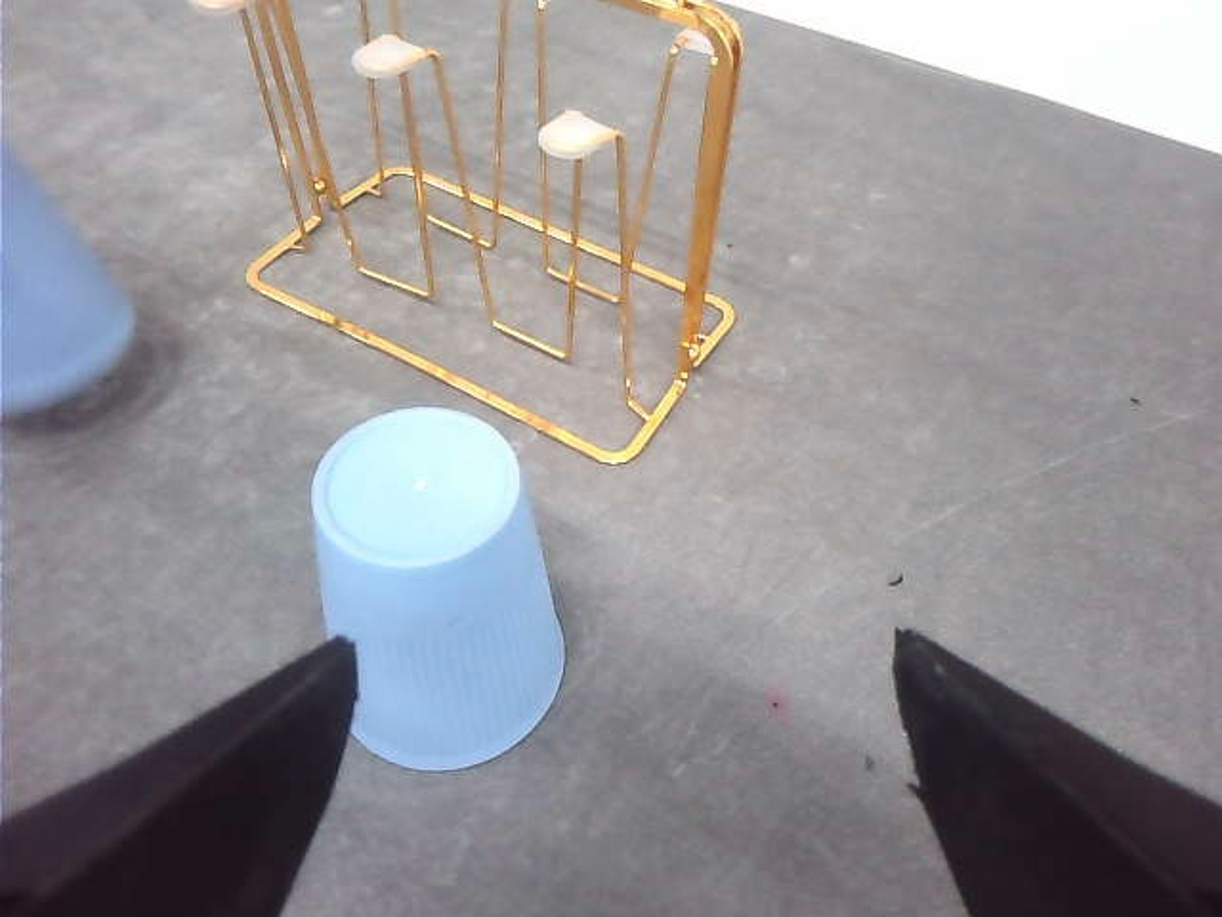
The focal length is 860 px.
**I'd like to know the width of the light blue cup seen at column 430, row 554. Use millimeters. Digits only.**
65

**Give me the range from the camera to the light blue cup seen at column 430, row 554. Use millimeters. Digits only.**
227

